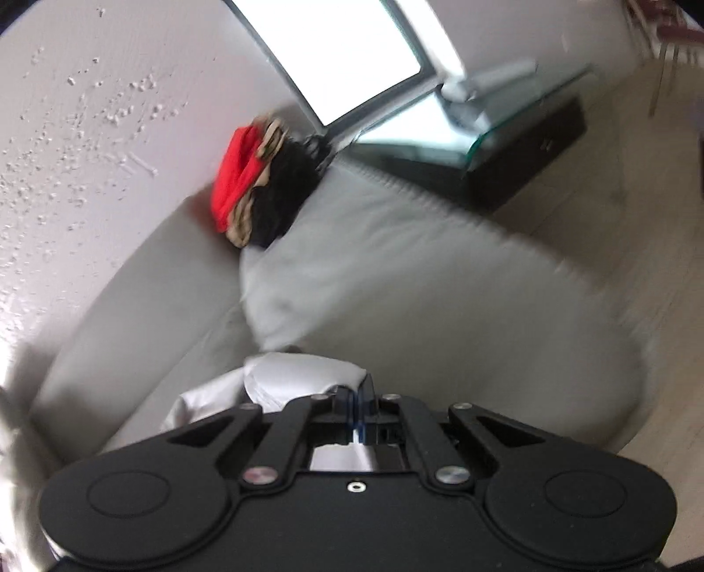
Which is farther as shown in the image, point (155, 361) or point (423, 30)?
point (423, 30)

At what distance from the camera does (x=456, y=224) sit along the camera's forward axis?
31.7 cm

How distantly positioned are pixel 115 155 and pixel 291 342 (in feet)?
2.233

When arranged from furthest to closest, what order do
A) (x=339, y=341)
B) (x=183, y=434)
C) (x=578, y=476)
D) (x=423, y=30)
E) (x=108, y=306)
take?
(x=423, y=30)
(x=108, y=306)
(x=339, y=341)
(x=183, y=434)
(x=578, y=476)

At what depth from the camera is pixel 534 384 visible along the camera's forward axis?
0.181m

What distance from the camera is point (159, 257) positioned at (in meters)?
0.620

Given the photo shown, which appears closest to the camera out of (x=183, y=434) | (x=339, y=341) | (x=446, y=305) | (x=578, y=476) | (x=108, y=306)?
(x=578, y=476)

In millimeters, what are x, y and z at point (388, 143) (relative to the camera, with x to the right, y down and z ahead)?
(61, -358, 666)

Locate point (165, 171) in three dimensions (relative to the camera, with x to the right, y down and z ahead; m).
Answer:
(-0.478, -0.320, 0.641)

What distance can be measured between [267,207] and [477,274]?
1.269 ft

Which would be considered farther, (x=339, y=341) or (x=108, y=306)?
(x=108, y=306)

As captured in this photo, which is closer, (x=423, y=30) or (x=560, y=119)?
(x=560, y=119)

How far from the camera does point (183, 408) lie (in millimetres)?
433

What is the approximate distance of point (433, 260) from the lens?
11.22 inches

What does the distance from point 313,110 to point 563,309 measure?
2.714 ft

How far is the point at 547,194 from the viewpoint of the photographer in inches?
34.95

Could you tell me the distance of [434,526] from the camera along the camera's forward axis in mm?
43

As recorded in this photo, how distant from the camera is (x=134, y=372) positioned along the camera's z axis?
25.19 inches

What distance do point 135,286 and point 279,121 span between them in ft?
1.591

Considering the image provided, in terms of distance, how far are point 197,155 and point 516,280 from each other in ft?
2.477

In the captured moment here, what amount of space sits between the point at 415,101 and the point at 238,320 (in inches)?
30.82

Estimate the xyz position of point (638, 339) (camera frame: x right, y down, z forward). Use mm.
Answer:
(187, 25, 159)

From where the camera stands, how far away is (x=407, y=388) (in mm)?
229
